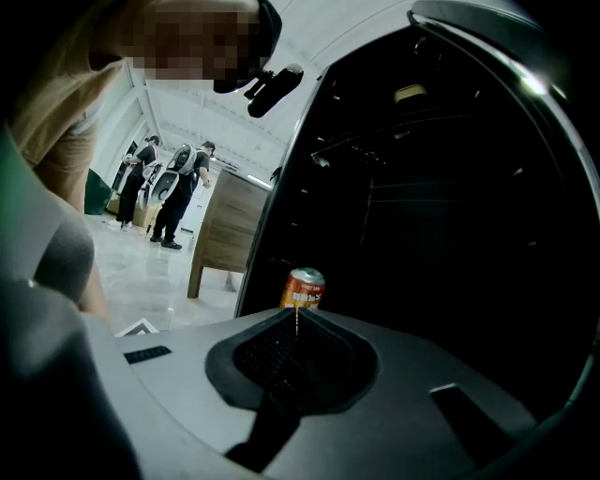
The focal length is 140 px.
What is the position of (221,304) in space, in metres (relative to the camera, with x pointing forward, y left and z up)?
(0.749, 0.461, -0.404)

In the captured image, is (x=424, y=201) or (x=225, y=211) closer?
(x=424, y=201)

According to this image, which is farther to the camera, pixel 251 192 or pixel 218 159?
pixel 218 159

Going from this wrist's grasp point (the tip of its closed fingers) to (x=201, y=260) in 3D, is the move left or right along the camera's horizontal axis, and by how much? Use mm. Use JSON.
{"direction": "left", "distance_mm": 510}

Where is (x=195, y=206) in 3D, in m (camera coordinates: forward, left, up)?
(4.850, 4.082, 1.224)

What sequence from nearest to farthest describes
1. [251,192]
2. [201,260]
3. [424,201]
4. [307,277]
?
[307,277] < [424,201] < [201,260] < [251,192]

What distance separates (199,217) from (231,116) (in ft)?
13.29

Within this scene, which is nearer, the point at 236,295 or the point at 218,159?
the point at 236,295

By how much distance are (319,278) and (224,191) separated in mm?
739

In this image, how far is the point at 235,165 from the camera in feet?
15.85

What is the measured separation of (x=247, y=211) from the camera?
0.80m

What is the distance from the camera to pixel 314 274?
20.8 centimetres

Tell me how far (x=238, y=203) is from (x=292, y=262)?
649mm

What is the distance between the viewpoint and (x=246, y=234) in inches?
31.87

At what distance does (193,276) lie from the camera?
66.6 cm

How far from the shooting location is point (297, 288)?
198 millimetres

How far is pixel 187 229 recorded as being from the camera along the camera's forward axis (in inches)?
187.57

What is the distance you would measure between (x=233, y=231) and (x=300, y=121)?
2.179ft

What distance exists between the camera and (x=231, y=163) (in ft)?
15.57

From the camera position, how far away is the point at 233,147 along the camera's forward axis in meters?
3.78

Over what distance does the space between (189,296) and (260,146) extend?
13.579 feet

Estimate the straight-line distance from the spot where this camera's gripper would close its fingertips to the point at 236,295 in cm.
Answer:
96.8

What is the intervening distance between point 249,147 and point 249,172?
4.462 ft

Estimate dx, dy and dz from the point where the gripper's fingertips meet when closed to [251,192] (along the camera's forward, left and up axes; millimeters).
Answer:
(699, 272, 322)

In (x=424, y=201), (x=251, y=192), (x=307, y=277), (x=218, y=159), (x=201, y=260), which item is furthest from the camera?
(x=218, y=159)

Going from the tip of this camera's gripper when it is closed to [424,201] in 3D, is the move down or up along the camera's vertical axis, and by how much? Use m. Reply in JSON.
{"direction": "up", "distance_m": 0.144}

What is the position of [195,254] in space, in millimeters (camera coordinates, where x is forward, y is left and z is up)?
(653, 545, -91)
